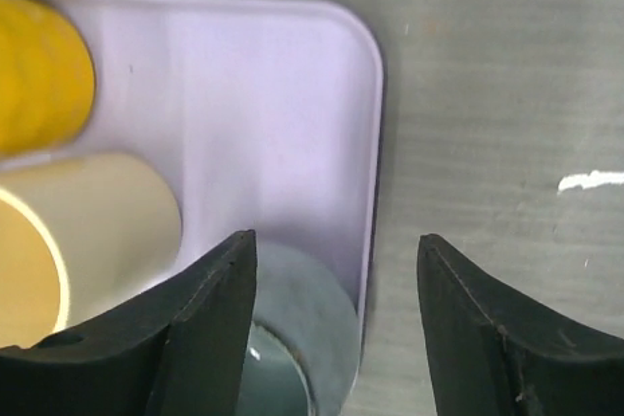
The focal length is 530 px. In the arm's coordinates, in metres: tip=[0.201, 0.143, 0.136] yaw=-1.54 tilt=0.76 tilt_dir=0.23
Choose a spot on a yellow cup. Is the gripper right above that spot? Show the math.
Yellow cup: at (6, 65)
Spot straight below the gripper: (383, 184)
Gap right in the picture ~ -0.151 m
Gap up in the picture ~ 0.057 m
Picture right, in the arm's axes = (cos(yaw), sin(yaw)) = (cos(-1.54), sin(-1.54)) = (0.031, -1.000)
Picture up, in the arm's axes = (-sin(yaw), cos(yaw)) = (1.000, 0.031)
Move = gap right * picture right + gap up * picture up = -0.151 * (0.031, -1.000) + 0.057 * (1.000, 0.031) = (0.052, 0.153) m
New position = tip + move = (0.201, 0.143) + (0.052, 0.153) = (0.253, 0.296) m
Distance to move = sqrt(0.052**2 + 0.153**2) = 0.162 m
Lined up (within 0.02 m)? 0.162 >= 0.02, so no
